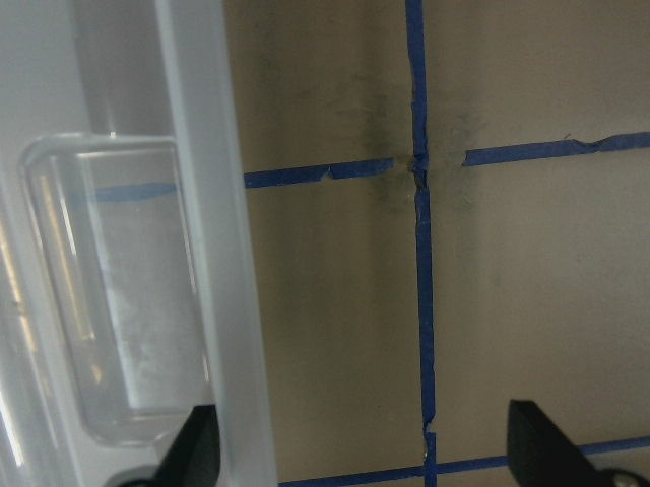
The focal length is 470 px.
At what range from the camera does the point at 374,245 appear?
1.033ft

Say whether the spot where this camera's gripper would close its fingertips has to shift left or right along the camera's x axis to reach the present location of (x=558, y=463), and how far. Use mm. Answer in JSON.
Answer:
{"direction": "right", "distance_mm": 45}

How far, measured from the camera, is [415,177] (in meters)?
0.30

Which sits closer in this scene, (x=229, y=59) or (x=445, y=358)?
(x=229, y=59)

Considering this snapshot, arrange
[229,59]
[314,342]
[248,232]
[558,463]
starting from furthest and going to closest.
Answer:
1. [314,342]
2. [248,232]
3. [229,59]
4. [558,463]

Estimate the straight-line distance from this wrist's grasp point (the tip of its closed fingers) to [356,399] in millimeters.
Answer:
196

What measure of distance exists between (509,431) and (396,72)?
8.46 inches

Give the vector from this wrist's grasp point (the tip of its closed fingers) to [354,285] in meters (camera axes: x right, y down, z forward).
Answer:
(0.005, -0.029, 0.163)

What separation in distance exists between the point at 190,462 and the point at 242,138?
214 mm

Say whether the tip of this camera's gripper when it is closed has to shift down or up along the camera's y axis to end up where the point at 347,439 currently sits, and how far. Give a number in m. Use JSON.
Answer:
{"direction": "down", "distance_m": 0.092}

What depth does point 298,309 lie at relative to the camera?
0.32 metres

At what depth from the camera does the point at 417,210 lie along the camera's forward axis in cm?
31.0

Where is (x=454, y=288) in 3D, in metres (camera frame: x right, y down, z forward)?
(0.086, 0.034, 0.327)

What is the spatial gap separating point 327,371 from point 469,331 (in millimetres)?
106

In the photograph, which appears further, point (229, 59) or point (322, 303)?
point (322, 303)

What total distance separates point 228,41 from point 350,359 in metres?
0.23

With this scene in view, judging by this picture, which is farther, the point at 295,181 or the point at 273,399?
the point at 273,399

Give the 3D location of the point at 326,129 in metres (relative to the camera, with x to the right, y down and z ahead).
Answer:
(-0.003, -0.069, 0.293)

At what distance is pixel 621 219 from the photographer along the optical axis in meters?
0.32

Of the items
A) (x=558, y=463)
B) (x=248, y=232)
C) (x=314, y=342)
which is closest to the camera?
(x=558, y=463)

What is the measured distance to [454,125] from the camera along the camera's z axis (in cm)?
29.7

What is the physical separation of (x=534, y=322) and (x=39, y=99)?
13.76 inches

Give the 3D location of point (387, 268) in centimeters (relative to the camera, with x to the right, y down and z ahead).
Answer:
(3.8, 1.9, 32.0)

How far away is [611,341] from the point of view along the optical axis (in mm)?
347

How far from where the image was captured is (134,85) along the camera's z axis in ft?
0.90

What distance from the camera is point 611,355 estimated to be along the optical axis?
350 mm

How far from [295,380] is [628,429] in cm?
26.8
